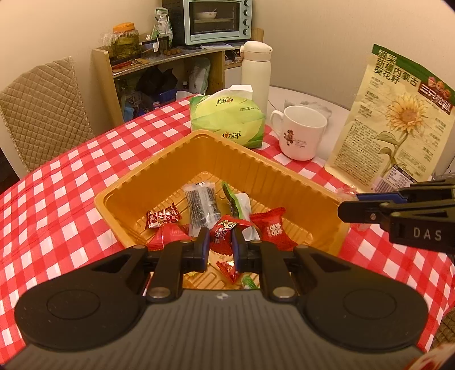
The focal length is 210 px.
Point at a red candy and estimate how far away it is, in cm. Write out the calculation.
Position in the image: (220, 233)
Edge pixels: (214, 251), (238, 219)
Span in the image = sqrt((238 - 214)**2 + (251 - 219)**2) = 40 px
Real span ~ 2.9 cm
Depth = focal length * real span / span in the image = 210 * 2.9 / 40 = 15.2 cm
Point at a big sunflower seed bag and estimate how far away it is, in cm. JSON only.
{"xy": [394, 136], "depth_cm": 26.5}
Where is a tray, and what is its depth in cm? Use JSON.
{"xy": [202, 156], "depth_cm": 35.9}
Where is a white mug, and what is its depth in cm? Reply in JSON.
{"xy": [299, 129], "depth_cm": 34.0}
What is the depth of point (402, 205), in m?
0.11
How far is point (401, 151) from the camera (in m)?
0.26
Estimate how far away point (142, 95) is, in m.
1.09
